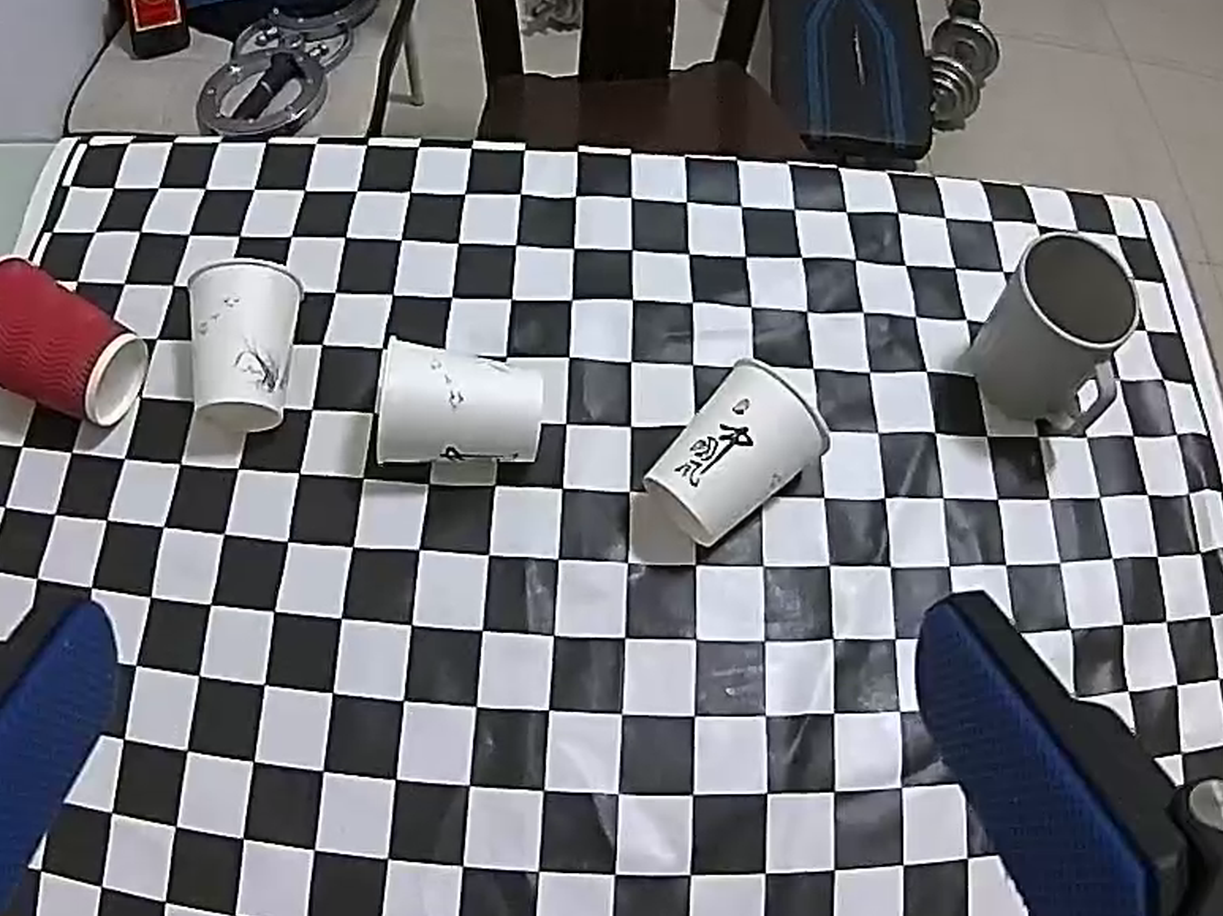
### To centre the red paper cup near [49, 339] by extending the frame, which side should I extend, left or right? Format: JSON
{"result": "left"}

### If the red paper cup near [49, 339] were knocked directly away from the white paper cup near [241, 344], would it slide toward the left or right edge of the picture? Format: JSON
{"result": "left"}

